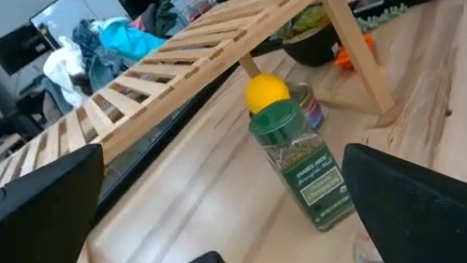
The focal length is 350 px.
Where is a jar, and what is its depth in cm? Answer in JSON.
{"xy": [302, 160], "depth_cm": 26.7}
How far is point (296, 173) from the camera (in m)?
0.269
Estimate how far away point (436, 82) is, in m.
0.372
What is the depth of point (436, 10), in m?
0.506
